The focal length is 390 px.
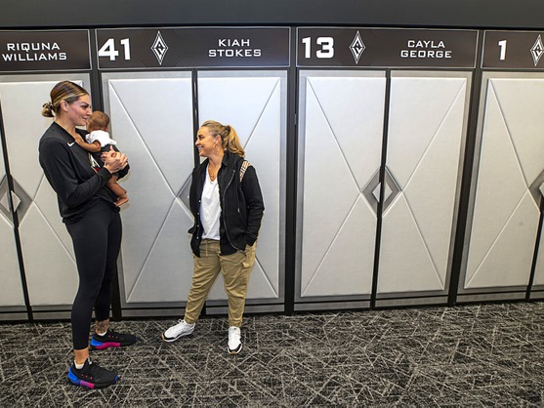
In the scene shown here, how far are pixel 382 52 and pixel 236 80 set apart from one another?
111 centimetres

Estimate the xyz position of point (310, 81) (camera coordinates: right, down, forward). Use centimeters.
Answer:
(28, -92, 290)

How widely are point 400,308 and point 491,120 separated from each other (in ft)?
5.67

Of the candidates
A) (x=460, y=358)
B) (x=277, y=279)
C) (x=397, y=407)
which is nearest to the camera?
(x=397, y=407)

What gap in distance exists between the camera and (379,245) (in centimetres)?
324

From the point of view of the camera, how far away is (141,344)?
2.86 m

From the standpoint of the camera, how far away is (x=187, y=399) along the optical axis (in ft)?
7.60

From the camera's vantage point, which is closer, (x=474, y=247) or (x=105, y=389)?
(x=105, y=389)

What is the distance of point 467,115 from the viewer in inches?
122

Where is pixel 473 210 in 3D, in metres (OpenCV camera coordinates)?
(1.69, 0.05, 3.27)

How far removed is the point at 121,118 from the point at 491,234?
316cm

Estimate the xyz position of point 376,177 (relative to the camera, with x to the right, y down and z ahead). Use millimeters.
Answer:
(837, -215, 3113)

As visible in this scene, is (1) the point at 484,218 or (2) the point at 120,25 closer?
(2) the point at 120,25

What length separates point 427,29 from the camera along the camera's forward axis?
115 inches

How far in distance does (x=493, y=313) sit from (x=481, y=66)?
203 centimetres

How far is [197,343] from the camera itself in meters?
2.87

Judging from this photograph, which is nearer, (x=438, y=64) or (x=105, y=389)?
(x=105, y=389)

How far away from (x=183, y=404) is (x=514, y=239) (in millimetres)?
2970

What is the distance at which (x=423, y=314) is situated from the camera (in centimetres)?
327

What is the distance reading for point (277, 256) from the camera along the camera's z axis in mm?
3162

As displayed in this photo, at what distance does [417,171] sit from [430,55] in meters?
0.89

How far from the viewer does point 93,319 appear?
3.18m

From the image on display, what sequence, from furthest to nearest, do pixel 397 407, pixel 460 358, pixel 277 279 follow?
pixel 277 279, pixel 460 358, pixel 397 407
